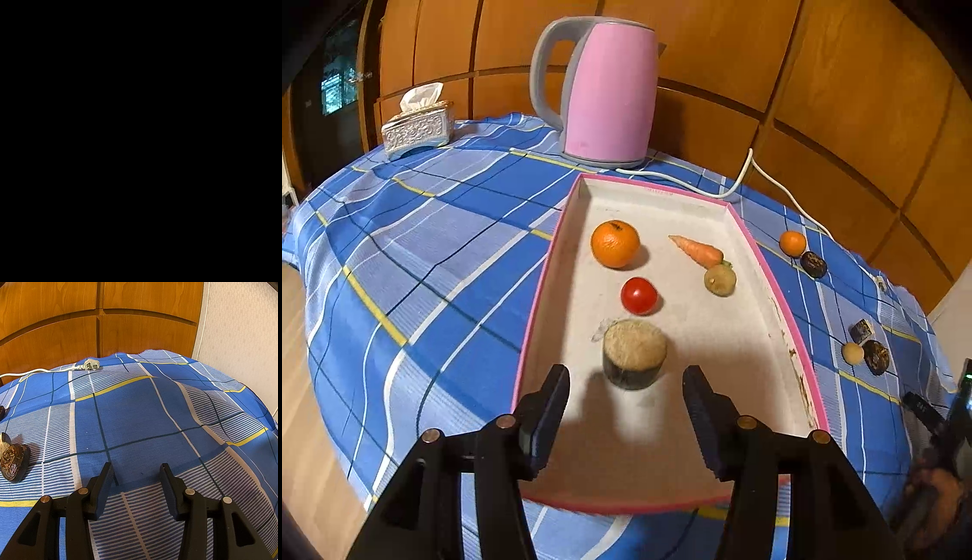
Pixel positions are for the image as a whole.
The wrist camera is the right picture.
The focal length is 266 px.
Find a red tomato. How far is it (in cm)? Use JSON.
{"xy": [638, 295], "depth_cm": 17.9}
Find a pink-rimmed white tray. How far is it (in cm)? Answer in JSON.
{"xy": [778, 297], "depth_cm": 20.2}
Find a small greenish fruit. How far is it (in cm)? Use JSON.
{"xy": [720, 280], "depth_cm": 21.2}
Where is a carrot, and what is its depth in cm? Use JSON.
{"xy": [698, 252], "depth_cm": 24.2}
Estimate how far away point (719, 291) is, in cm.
21.6
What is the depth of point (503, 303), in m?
0.179
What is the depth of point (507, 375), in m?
0.145
